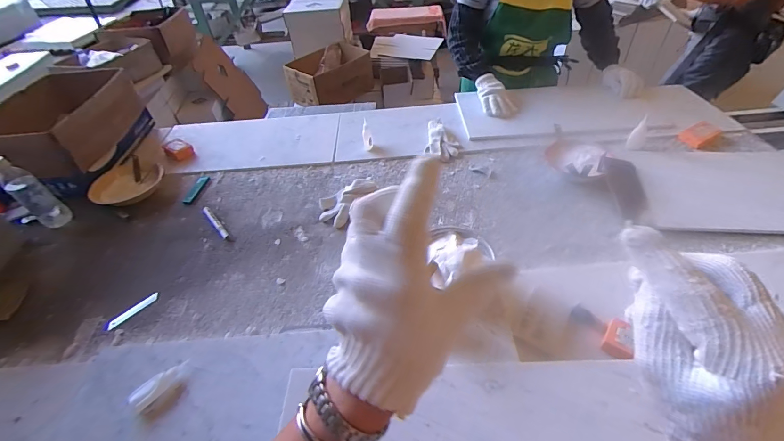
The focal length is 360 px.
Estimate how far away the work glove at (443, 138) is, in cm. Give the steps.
Endpoints: (441, 122), (442, 160)
Real size: about 11.7 cm
Size in the image = sqrt((442 - 441)^2 + (160 - 122)^2) = 38 px
Depth = focal length * real size / size in the image = 360 * 11.7 / 38 = 110.8 cm
